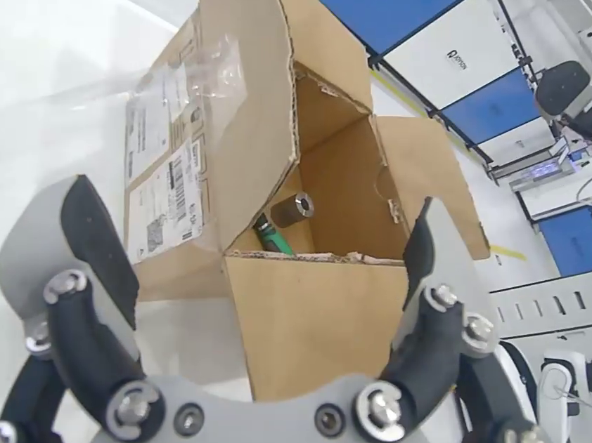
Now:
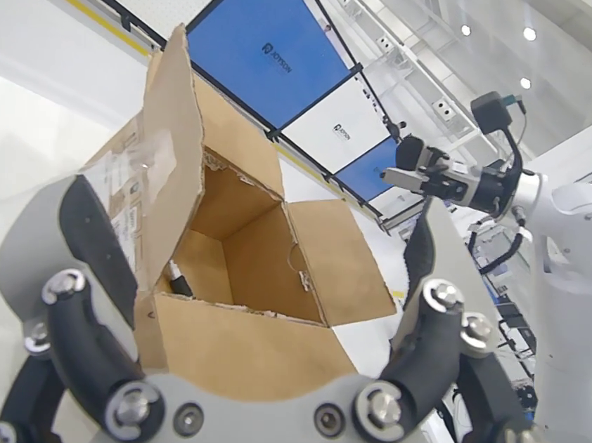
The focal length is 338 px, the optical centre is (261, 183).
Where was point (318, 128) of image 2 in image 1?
[428, 54]
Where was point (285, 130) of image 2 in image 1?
[387, 56]
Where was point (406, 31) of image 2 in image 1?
out of view
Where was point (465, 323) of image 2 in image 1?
on the gripper
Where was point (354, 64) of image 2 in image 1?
out of view
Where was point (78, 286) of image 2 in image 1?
on the gripper
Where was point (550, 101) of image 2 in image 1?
out of view
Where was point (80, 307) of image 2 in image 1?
on the gripper
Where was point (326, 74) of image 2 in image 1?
out of view
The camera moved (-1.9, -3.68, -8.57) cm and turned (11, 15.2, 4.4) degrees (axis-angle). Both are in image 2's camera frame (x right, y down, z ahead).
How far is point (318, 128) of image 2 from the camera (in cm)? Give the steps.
Same point in image 1: (428, 54)
Lens distortion: small
Without the rotation = (428, 54) rotated by (-11, -15.2, -4.4) degrees = (315, 124)
Disparity in y = 124 - 128 = -4 px, too small to triangulate
Depth ≈ 368.9 cm
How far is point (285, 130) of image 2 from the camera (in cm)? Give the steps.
Same point in image 1: (387, 56)
Lens distortion: small
Without the rotation = (387, 56) rotated by (-11, -15.2, -4.4) degrees = (282, 126)
Disparity in y = 126 - 130 = -4 px, too small to triangulate
Depth ≈ 354.8 cm
